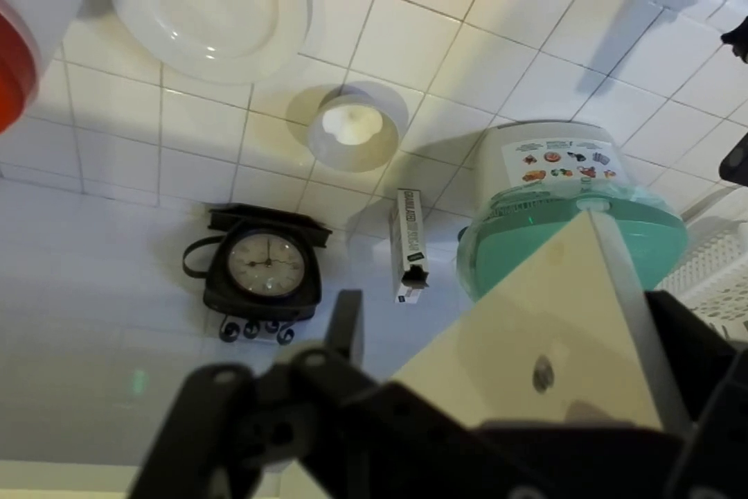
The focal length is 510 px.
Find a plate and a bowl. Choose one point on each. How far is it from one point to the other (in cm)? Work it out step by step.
Plate: at (252, 66), depth ≈ 63.2 cm
Bowl: at (377, 152), depth ≈ 73.7 cm
Gap in the image plane ≈ 17.3 cm
Depth gap = 73.7 - 63.2 = 10.5 cm
Distance = √(gap in the image plane² + depth gap²) = √(17.3² + 10.5²) = 20.2 cm
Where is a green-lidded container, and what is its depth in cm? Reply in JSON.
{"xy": [515, 244], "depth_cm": 62.3}
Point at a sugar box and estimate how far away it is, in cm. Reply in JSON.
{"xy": [408, 243], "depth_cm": 79.5}
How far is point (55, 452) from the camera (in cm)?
63.1
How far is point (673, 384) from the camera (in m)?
0.129
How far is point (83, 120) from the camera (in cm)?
71.8
